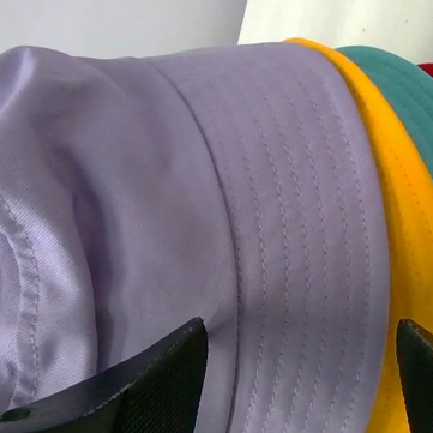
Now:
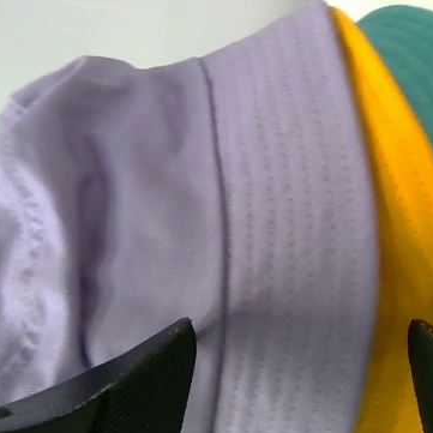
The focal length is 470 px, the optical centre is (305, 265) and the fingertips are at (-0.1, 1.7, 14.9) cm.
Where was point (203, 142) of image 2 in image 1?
[198, 162]
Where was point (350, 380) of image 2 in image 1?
[364, 391]
